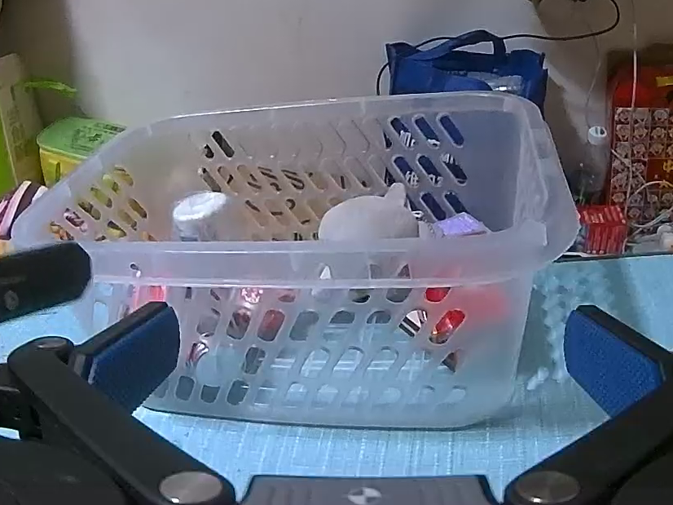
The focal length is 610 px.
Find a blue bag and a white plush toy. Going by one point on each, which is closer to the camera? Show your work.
Blue bag: pixel (465, 74), depth: about 92.8 cm
White plush toy: pixel (367, 222), depth: about 37.0 cm
Compare the depths: 37.0 < 92.8
Closer to the camera: white plush toy
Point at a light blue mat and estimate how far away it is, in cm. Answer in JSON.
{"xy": [635, 288], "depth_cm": 37.6}
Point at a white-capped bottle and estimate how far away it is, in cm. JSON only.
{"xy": [198, 213], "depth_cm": 38.2}
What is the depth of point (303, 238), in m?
0.430
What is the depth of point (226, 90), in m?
1.116
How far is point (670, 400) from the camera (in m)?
0.071
